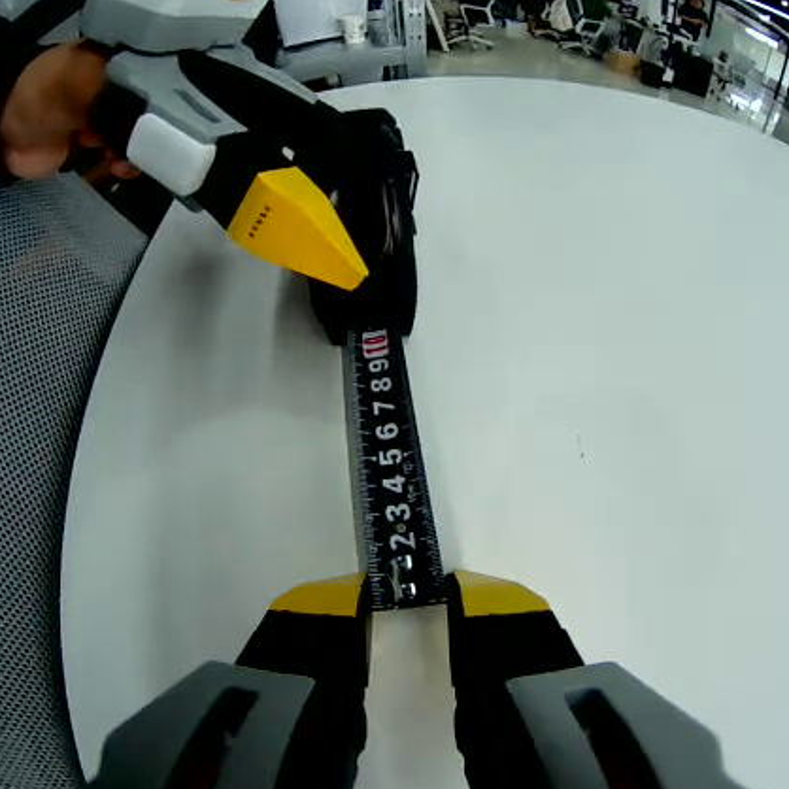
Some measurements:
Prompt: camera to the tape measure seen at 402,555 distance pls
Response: About 11.1 cm from the camera.

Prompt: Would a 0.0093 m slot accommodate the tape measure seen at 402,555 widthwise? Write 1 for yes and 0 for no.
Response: 0

